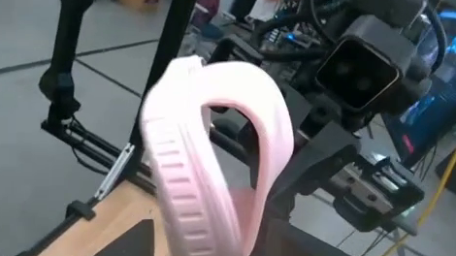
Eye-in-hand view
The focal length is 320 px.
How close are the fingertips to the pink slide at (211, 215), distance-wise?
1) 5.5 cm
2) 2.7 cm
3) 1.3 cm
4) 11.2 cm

3) 1.3 cm

